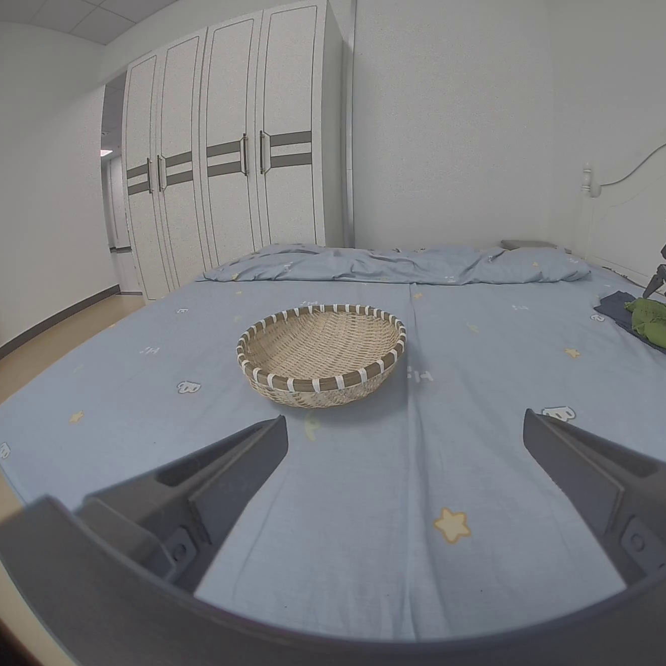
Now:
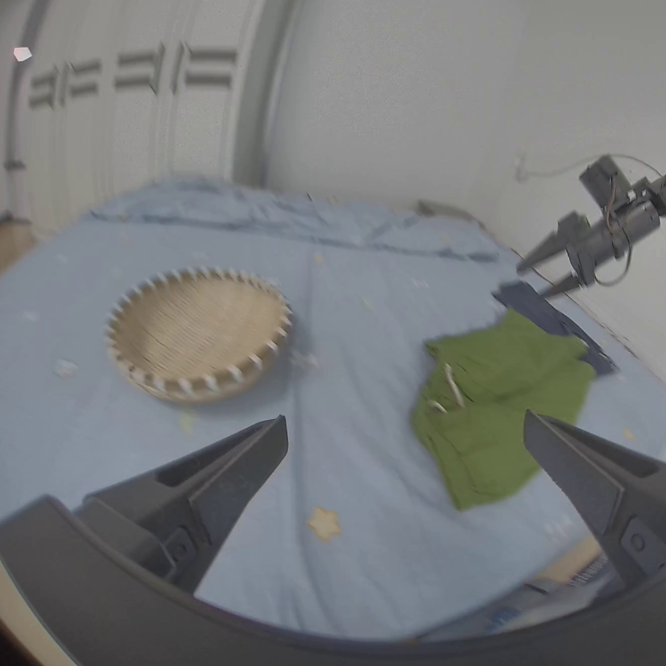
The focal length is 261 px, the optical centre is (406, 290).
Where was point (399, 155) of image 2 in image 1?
[472, 201]
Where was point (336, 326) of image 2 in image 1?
[446, 347]
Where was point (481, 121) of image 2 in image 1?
[542, 151]
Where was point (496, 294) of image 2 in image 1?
[597, 307]
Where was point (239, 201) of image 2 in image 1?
[338, 258]
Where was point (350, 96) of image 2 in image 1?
[416, 157]
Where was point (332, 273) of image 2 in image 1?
[434, 307]
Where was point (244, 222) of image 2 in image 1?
[345, 274]
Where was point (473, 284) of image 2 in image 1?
[572, 303]
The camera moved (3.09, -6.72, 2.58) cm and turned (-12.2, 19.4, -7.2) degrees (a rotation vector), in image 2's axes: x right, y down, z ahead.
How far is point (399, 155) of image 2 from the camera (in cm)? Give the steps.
In image 1: (472, 201)
Lens distortion: too large to triangulate
Estimated depth ≈ 172.5 cm
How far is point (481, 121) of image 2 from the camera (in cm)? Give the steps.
In image 1: (542, 151)
Lens distortion: too large to triangulate
Estimated depth ≈ 173.4 cm
